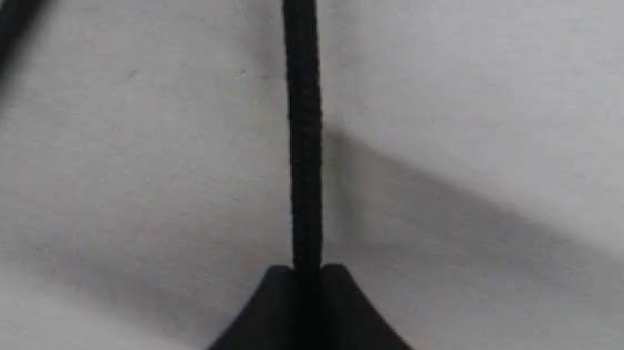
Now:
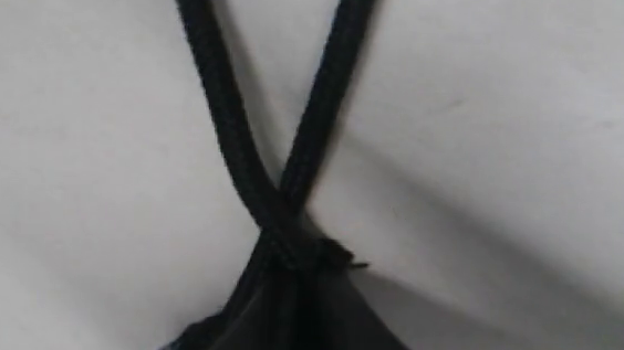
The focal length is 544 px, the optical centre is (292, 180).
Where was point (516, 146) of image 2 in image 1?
[184, 101]
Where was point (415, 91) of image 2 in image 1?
[97, 72]
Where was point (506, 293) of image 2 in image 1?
[215, 213]
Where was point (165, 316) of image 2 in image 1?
out of view
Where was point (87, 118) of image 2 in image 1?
out of view
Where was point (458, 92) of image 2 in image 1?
[129, 67]
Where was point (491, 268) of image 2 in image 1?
[200, 198]
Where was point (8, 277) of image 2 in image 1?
out of view
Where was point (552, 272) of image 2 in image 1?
[241, 190]
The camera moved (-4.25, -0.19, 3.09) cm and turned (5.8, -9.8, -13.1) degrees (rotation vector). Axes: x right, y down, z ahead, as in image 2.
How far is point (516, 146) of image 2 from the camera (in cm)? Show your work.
Same point in image 1: (184, 101)
Lens distortion: small
Without the rotation = (184, 101) rotated by (-5.8, 9.8, 13.1) degrees = (292, 146)
Parallax in x = 292 - 516 = -224 px
Pixels from centre = 292 - 292 = 0 px
Depth = (focal length * move right - pixels from centre * move ahead) / parallax = (544 * (-4.25) - 0 * 3.09) / (-224) = (-2312 - 0) / (-224) = -2312 / (-224) = 10.3 cm
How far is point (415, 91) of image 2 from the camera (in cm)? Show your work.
Same point in image 1: (97, 72)
Lens distortion: small
Without the rotation = (97, 72) rotated by (-5.8, 9.8, 13.1) degrees = (220, 103)
Parallax in x = 220 - 415 = -195 px
Pixels from centre = 220 - 292 = -72 px
Depth = (focal length * move right - pixels from centre * move ahead) / parallax = (544 * (-4.25) - (-72) * 3.09) / (-195) = (-2312 - (-222.48)) / (-195) = -2089.52 / (-195) = 10.7 cm
